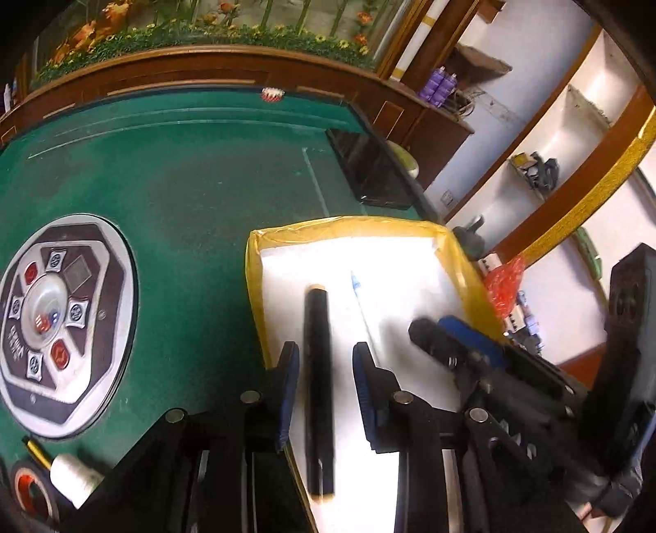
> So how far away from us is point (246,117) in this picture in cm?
roughly 28.9 centimeters
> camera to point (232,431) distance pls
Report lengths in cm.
roughly 6.3 centimeters
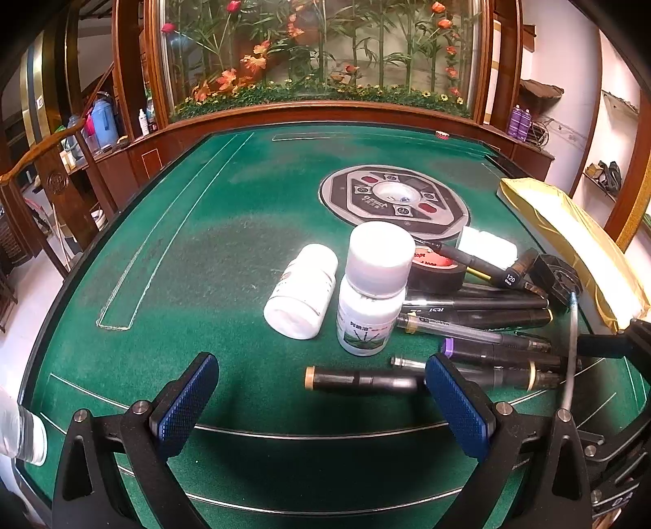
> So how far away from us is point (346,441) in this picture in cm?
roughly 11.3 centimeters
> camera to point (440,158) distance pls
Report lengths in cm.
roughly 41.1 centimeters
